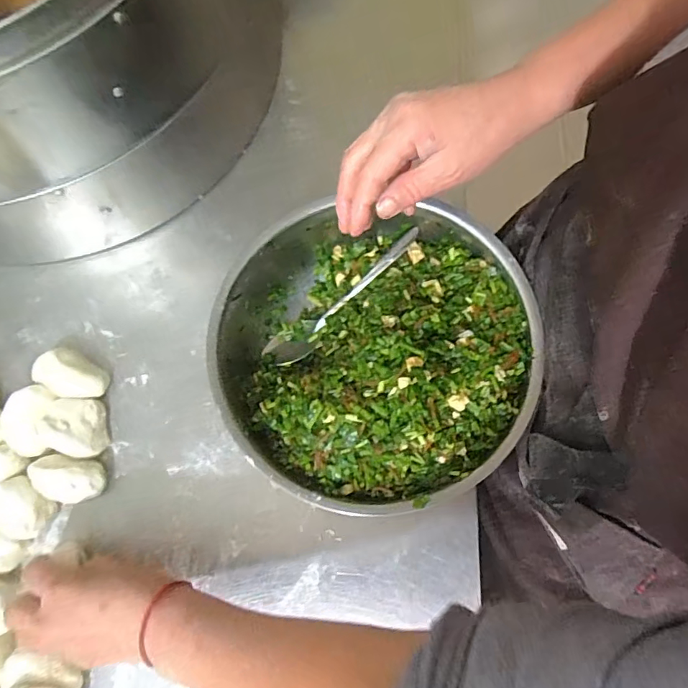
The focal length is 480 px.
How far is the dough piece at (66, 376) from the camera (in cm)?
43.7
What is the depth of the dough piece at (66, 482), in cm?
41.5
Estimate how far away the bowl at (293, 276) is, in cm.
39.8
